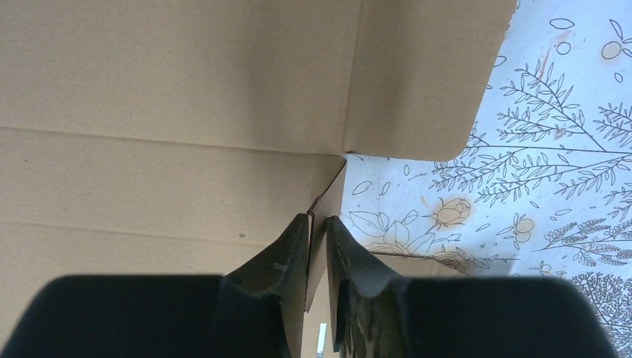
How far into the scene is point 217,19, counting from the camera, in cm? 14.6 cm
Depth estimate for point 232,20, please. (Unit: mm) 146 mm
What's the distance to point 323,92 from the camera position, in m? 0.158 m
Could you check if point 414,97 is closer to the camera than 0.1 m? No
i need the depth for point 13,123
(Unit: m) 0.169 m
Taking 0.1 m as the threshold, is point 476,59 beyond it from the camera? Yes
